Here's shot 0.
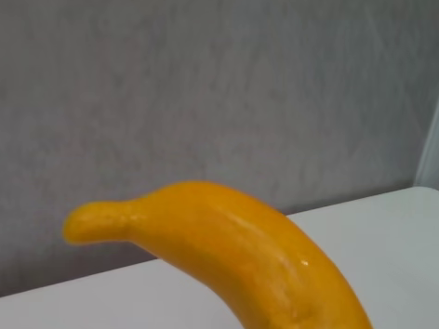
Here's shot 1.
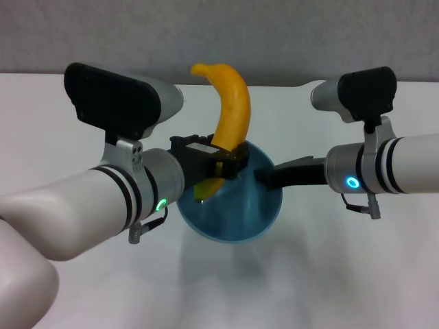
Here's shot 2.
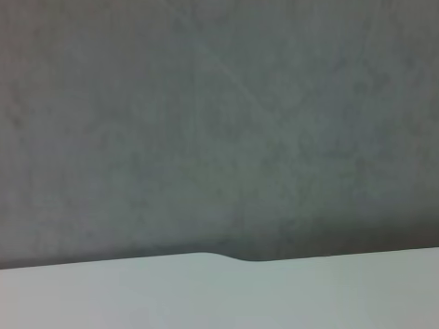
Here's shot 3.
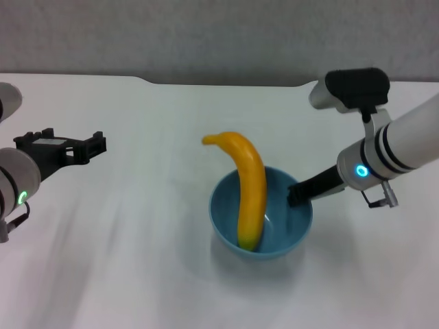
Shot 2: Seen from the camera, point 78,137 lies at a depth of 21 in.
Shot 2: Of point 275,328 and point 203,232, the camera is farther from point 203,232.
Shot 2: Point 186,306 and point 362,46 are 12 in apart.
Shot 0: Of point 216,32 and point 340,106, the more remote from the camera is point 340,106.
